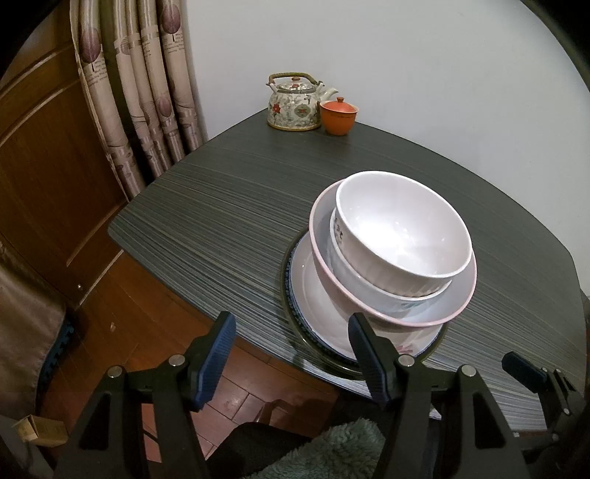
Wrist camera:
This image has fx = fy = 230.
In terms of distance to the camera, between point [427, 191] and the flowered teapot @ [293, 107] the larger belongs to the flowered teapot @ [293, 107].
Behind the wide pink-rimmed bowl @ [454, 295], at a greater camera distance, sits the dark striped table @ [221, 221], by 7 inches.
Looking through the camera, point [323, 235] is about 7 inches away.
